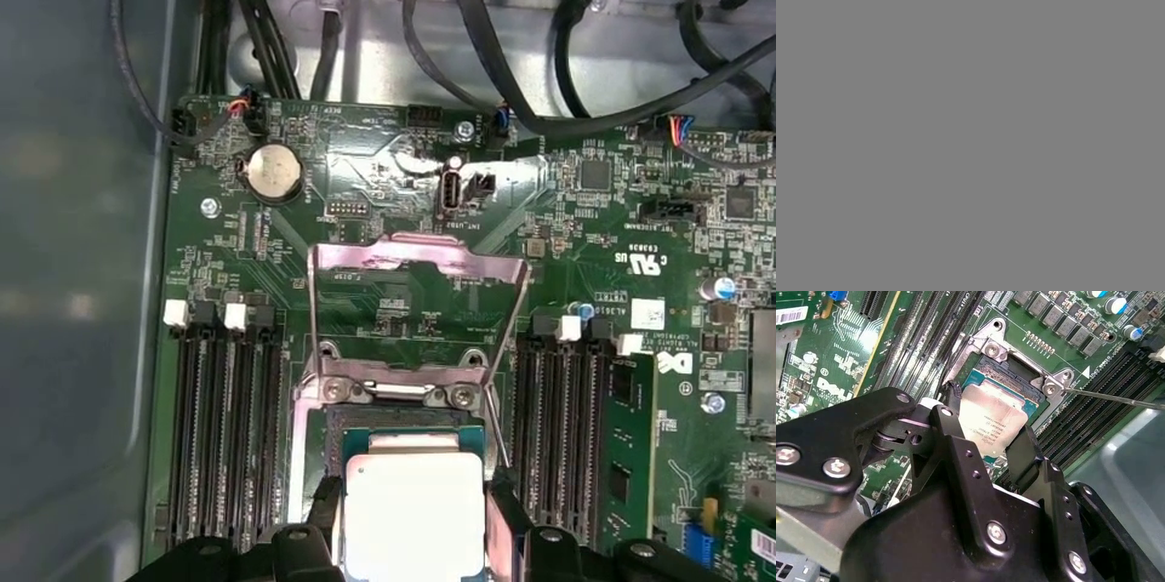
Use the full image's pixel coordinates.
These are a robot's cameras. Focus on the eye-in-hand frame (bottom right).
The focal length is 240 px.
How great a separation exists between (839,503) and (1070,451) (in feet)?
0.559

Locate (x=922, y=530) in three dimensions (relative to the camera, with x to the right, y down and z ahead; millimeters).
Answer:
(-12, 25, 61)

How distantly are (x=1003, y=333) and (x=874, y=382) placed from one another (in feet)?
0.286

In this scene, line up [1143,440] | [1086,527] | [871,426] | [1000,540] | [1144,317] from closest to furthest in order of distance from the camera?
[1000,540] < [871,426] < [1086,527] < [1144,317] < [1143,440]

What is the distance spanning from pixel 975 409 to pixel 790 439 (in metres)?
0.101

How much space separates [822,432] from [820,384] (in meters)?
0.123

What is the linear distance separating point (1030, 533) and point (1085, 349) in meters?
0.117

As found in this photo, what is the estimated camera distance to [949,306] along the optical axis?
0.457 feet

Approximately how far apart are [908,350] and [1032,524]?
125 mm

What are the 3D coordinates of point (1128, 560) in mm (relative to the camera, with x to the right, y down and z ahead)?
(57, 46, 86)

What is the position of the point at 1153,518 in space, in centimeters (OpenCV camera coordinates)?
(10.3, 4.7, 13.3)

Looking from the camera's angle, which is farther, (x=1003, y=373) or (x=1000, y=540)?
(x=1003, y=373)

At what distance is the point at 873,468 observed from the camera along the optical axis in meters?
0.210

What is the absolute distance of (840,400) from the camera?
6.92 inches

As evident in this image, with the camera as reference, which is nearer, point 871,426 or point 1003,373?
point 871,426

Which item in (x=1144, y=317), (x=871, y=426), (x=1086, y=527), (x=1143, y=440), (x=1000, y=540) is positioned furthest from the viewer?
(x=1143, y=440)

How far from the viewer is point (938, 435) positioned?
10.1 cm

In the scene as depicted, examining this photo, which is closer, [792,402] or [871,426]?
[871,426]

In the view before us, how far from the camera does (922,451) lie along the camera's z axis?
11.3 cm

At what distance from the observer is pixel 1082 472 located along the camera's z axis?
194mm

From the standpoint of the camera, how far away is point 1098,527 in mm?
102

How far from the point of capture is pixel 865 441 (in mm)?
90

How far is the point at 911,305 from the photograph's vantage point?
139mm
